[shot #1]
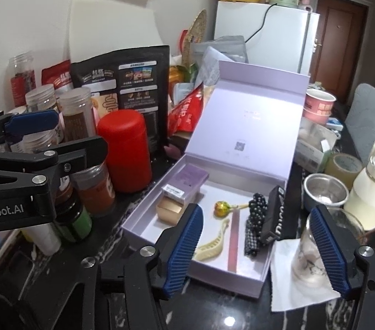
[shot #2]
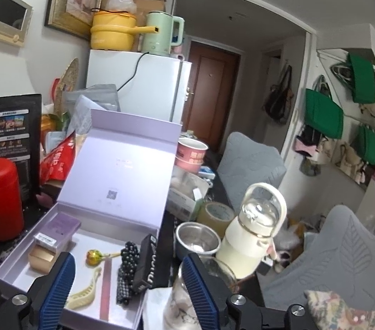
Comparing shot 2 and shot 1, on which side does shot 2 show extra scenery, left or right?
Right
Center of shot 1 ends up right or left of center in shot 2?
Left
